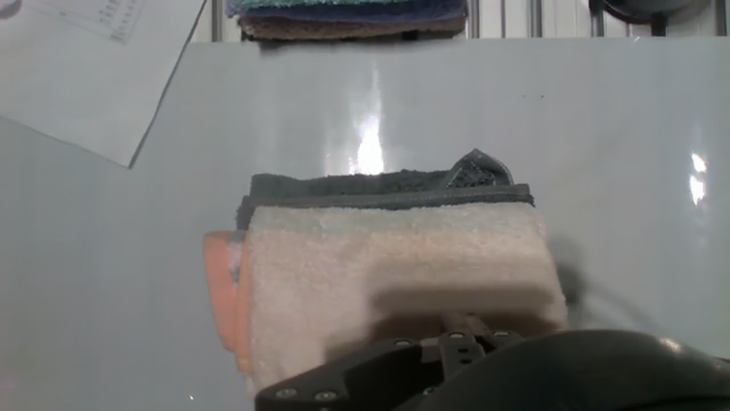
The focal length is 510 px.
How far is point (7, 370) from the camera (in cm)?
35.9
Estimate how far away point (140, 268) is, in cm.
36.2
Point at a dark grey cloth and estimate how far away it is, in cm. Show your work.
Pixel: (477, 180)
Edge pixels: (243, 199), (510, 176)
Size in the image = √((510 - 243)² + (199 - 176)²) = 268 px
Real size ≈ 16.4 cm
Depth = focal length · real size / size in the image = 510 · 16.4 / 268 = 31.2 cm
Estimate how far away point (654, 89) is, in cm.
37.0
